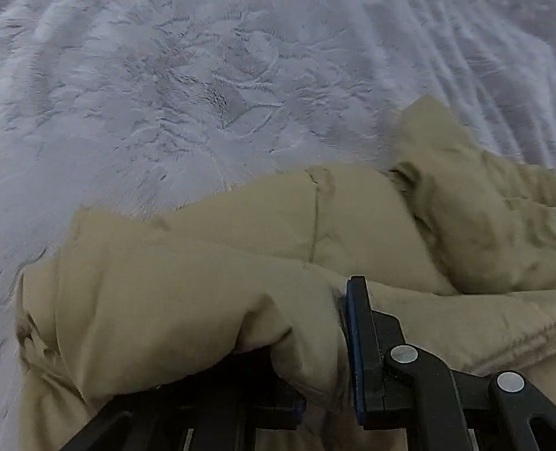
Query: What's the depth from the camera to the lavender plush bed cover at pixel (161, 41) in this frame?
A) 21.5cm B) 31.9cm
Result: A
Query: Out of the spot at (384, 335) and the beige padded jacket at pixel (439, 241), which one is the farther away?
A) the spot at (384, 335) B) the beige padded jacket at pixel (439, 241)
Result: B
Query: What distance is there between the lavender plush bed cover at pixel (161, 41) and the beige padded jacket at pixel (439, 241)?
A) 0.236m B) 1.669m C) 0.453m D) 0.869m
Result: A
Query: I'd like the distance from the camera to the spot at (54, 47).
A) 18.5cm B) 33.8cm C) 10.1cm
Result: A
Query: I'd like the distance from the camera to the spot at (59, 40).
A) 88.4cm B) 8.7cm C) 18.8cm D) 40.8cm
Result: C
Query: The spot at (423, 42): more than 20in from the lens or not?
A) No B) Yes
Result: A
